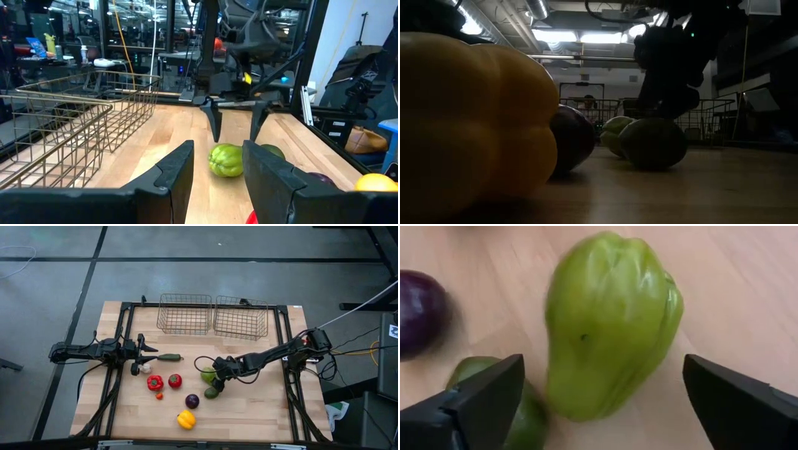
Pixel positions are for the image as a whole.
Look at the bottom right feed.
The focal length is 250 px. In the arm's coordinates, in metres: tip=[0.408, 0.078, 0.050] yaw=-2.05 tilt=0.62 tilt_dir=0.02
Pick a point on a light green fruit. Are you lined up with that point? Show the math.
Light green fruit: at (611, 325)
Going straight down, the gripper lands at: (612, 367)
Offset right in the picture ≈ 0.001 m
Offset up in the picture ≈ 0.019 m
Picture right, in the arm's axes = (cos(yaw), sin(yaw)) = (cos(-2.05), sin(-2.05)) = (-0.461, -0.887)
Picture up, in the arm's axes = (-sin(yaw), cos(yaw)) = (0.887, -0.461)
Move = offset right * picture right + offset up * picture up = 0.001 * (-0.461, -0.887) + 0.019 * (0.887, -0.461) = (0.016, -0.010) m
New position = tip + move = (0.408, 0.078) + (0.016, -0.010) = (0.424, 0.068) m
Distance to move = sqrt(0.016^2 + (-0.010)^2) = 0.019 m
Lined up (within 0.02 m)? 0.019 < 0.02, so yes
